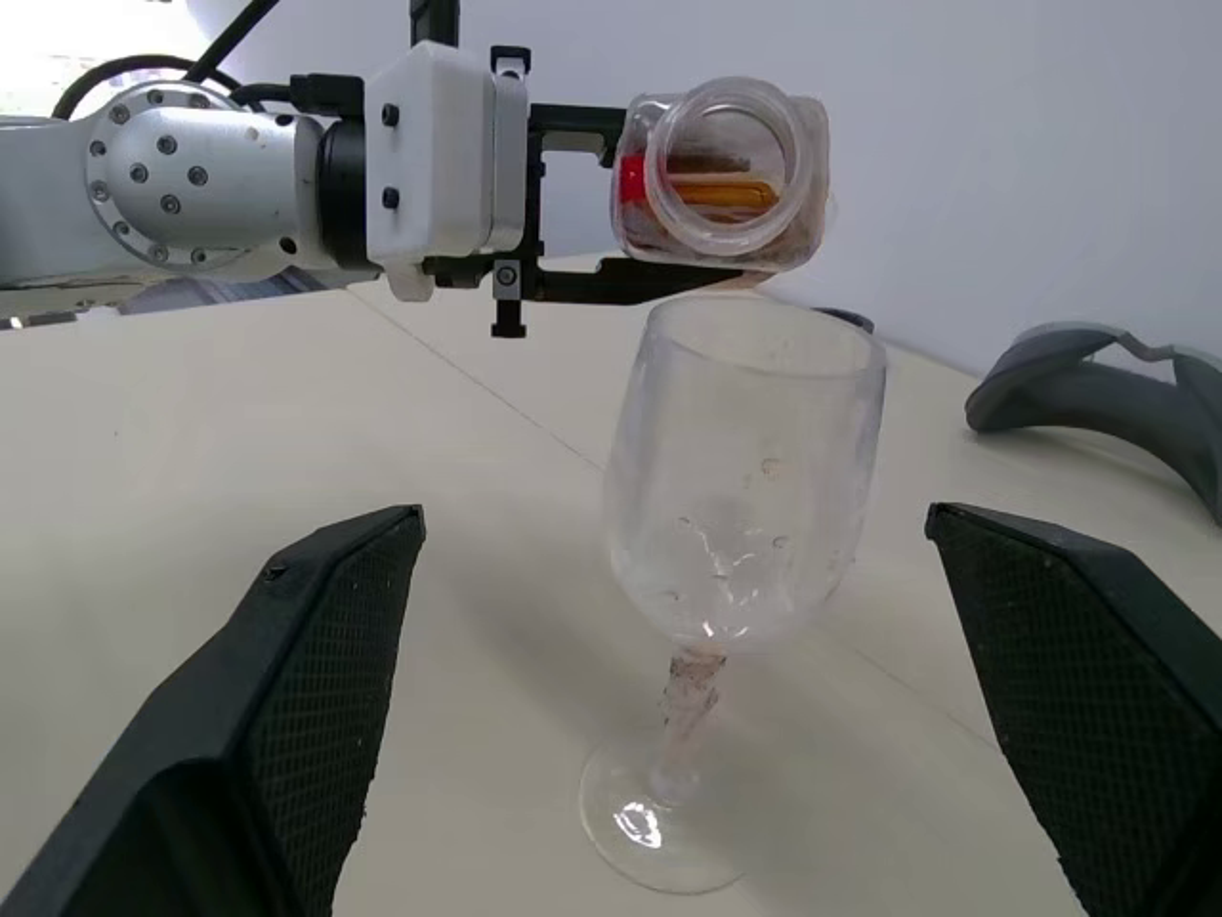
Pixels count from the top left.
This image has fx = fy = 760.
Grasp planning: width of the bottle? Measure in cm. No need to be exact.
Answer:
6 cm
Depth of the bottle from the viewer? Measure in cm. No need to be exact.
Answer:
Maybe 20 cm.
